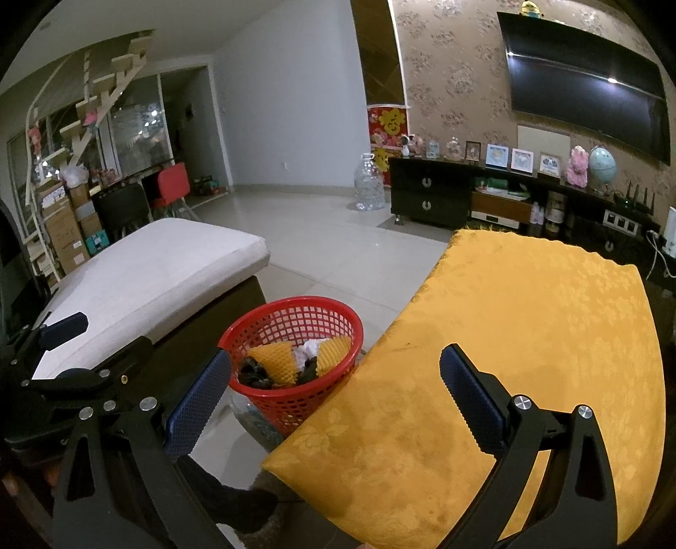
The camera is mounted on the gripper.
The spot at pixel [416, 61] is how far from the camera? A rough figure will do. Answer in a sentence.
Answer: The camera is separated from the spot at pixel [416, 61] by 4 feet.
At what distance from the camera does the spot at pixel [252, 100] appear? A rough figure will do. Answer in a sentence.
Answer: From where the picture was taken, the spot at pixel [252, 100] is about 8 feet away.
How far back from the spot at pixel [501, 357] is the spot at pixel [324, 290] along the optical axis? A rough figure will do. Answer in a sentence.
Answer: From the viewpoint, the spot at pixel [324, 290] is farther than the spot at pixel [501, 357] by approximately 3 feet.
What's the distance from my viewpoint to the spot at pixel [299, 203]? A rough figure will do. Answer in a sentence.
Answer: In camera coordinates, the spot at pixel [299, 203] has a depth of 8 feet.
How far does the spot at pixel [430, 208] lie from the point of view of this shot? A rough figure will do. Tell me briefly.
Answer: The spot at pixel [430, 208] sits 5 feet from the camera.
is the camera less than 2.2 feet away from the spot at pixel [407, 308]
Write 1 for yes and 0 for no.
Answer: 1
